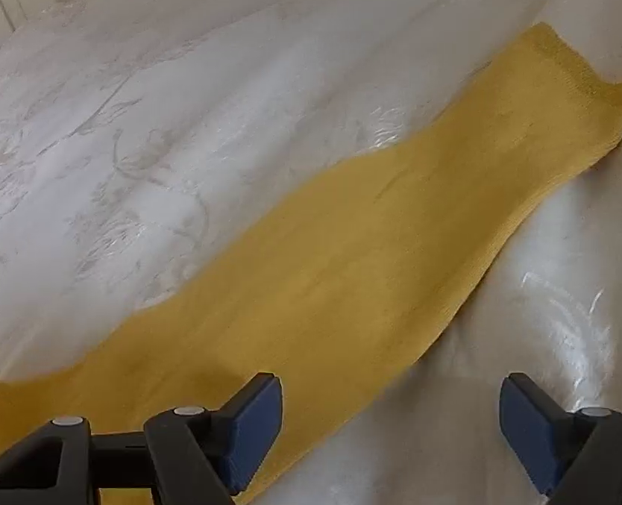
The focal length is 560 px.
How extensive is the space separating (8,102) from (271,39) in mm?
462

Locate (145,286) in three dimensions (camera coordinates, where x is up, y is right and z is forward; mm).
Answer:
(-17, -83, 270)

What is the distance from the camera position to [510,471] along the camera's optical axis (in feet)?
0.437

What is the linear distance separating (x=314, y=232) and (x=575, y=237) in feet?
0.357

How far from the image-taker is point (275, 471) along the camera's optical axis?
0.542 ft

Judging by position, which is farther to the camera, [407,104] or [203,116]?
[203,116]

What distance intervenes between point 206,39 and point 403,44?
0.181 meters

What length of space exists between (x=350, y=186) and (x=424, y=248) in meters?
0.060

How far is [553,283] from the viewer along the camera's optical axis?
0.172 meters

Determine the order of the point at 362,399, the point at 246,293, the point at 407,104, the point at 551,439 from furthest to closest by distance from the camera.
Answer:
the point at 407,104 > the point at 246,293 > the point at 362,399 > the point at 551,439

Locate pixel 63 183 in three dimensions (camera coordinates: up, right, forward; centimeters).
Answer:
(4.9, -18.2, 37.6)

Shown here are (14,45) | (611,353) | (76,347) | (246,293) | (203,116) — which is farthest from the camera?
(14,45)

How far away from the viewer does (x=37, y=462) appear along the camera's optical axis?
0.082 m

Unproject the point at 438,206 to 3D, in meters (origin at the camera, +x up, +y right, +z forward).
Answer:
(0.019, 0.052, 0.225)

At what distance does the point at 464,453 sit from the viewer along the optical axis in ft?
0.471

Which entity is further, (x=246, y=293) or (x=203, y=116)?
(x=203, y=116)

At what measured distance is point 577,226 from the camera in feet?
0.615

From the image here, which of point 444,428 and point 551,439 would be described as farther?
point 444,428

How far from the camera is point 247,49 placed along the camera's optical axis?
15.60 inches

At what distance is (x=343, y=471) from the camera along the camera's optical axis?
0.161 m

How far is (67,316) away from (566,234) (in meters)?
0.239

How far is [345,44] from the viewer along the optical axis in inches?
14.41

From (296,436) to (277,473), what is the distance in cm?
1.4
